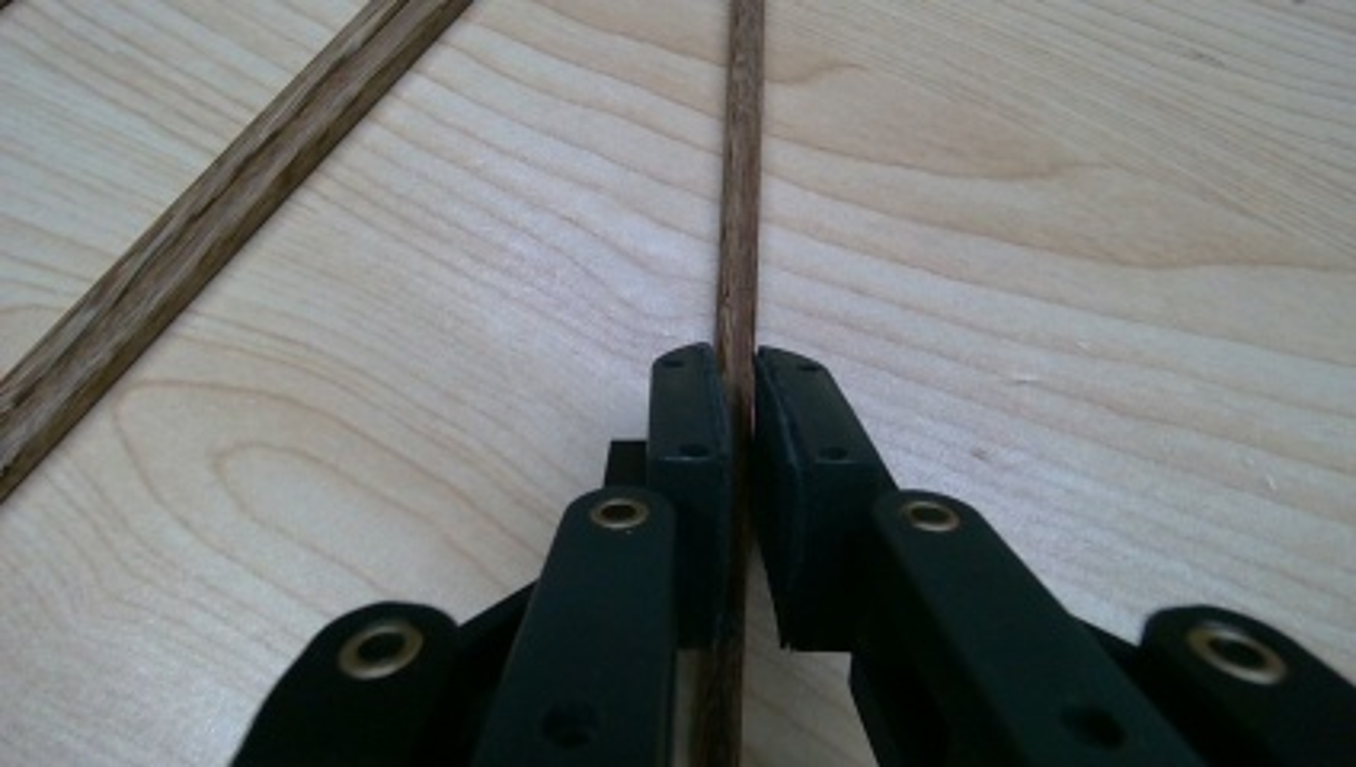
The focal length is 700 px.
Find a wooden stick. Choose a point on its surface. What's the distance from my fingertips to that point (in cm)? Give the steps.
Where the fingertips would meet: pixel (731, 423), depth ≈ 11.2 cm
Wooden stick: pixel (139, 295), depth ≈ 11.7 cm
Ahead = object depth − fingertip depth = 11.7 − 11.2 = 0.5 cm
Right of the fingertips ≈ -10.0 cm
Down from the fingertips ≈ -2.1 cm
Total distance = √(ahead² + right² + down²) = √(0.5² + (-10.0)² + (-2.1)²) = 10.2 cm
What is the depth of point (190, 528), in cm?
10.6
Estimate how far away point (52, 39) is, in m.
0.143
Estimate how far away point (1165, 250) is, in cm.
13.2
